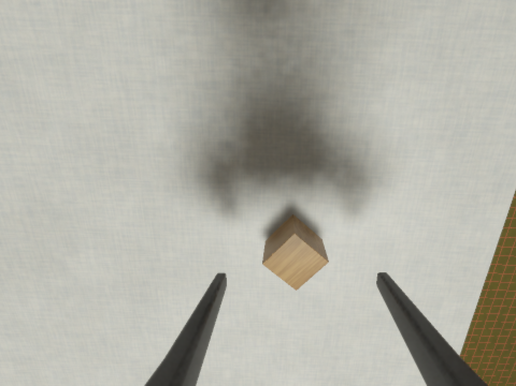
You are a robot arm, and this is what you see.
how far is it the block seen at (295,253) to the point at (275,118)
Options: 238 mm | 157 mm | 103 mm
103 mm
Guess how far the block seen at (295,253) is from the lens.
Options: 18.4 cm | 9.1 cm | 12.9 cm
18.4 cm
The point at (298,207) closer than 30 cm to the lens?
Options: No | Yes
Yes
